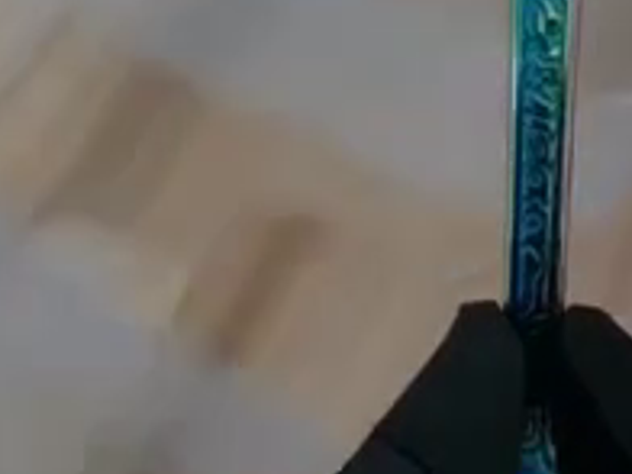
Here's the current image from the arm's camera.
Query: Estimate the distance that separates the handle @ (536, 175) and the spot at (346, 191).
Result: 6.5 in.
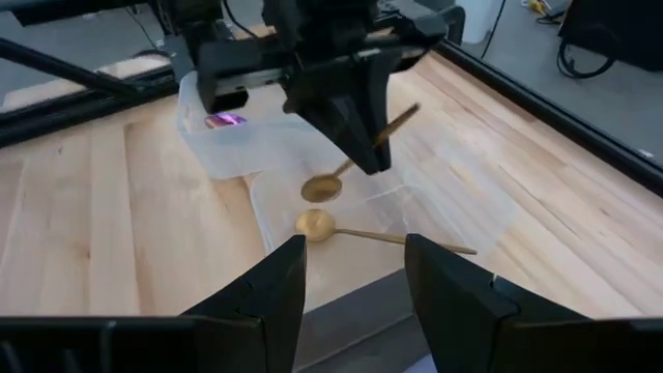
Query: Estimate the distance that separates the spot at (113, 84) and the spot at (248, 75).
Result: 17.8 in.
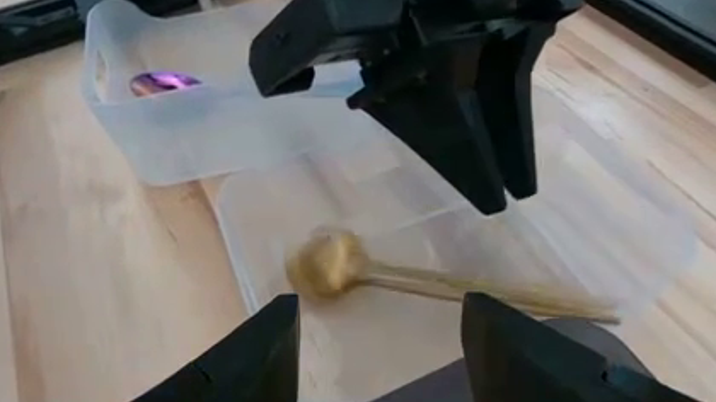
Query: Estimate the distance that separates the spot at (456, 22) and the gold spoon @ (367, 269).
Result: 6.3 in.
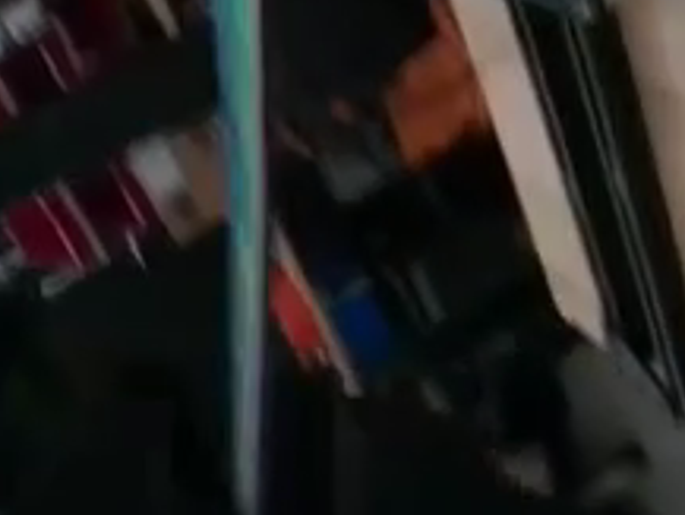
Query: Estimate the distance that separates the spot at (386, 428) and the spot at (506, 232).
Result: 113.4 in.
